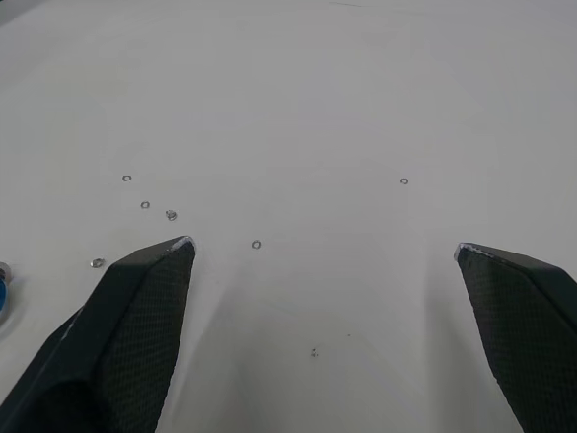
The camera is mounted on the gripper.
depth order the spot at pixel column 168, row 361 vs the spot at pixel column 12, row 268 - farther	spot at pixel column 12, row 268
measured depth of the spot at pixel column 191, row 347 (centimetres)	10.7
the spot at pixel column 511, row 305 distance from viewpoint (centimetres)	7.7
